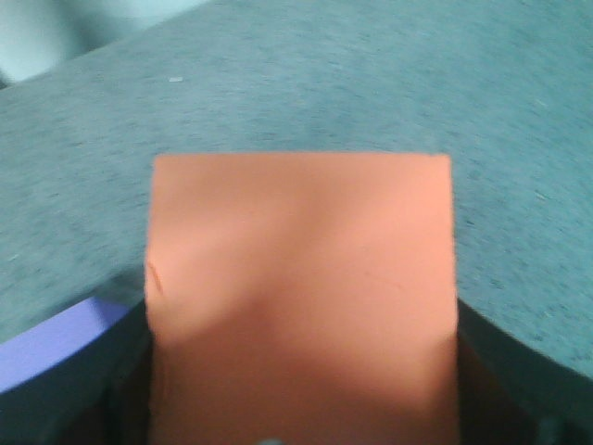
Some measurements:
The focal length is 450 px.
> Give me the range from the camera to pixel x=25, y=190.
About 30.1 cm
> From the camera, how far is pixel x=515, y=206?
About 30.5 cm
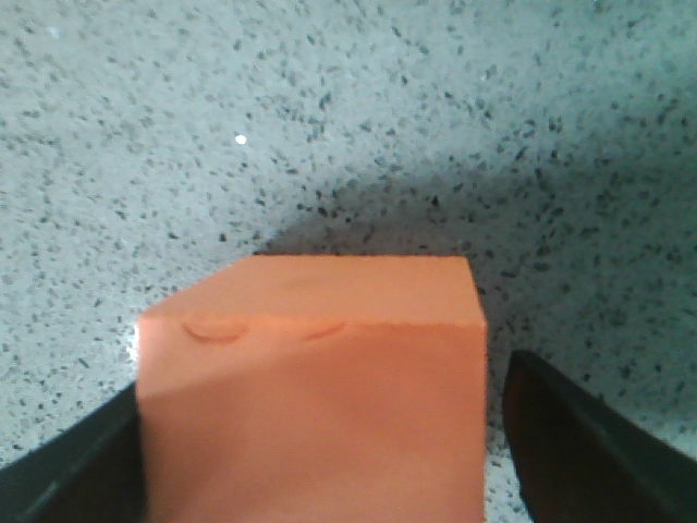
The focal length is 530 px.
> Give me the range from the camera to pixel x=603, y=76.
About 13.2 cm
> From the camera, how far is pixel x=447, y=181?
About 14.0 cm
